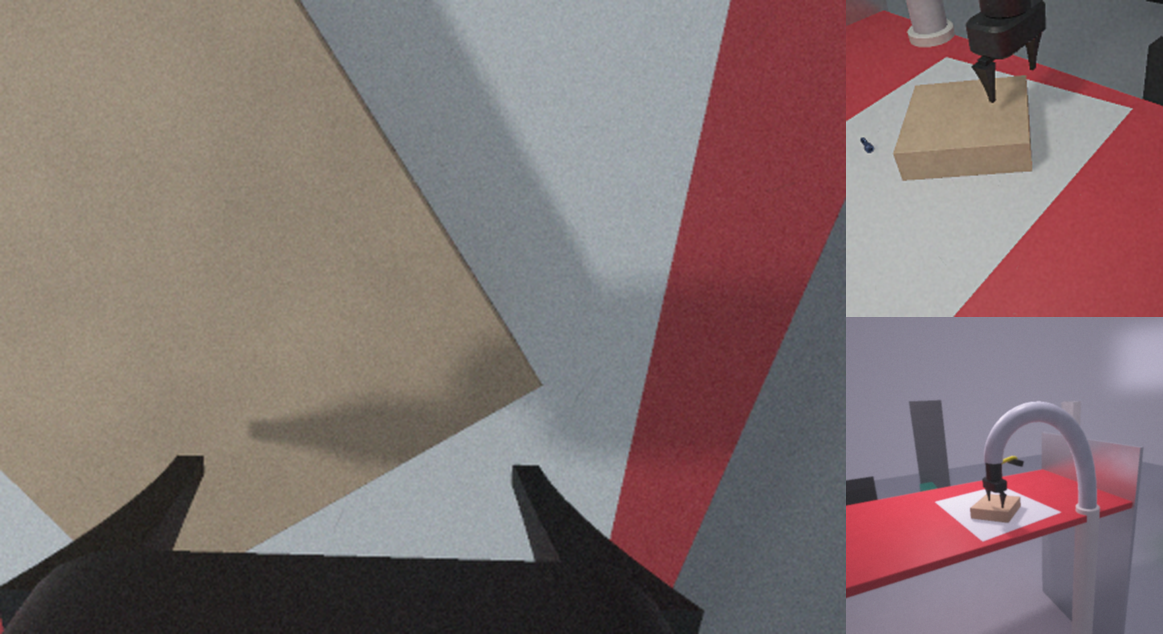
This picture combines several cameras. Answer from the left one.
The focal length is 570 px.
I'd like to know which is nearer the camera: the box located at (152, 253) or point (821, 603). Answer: box located at (152, 253)
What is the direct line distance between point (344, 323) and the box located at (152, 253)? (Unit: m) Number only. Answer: 0.055
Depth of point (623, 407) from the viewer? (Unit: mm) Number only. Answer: 225
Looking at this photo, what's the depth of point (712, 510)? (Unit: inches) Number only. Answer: 55.5
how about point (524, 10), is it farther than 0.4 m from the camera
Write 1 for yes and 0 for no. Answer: 0
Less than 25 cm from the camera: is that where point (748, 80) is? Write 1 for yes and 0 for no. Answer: 1
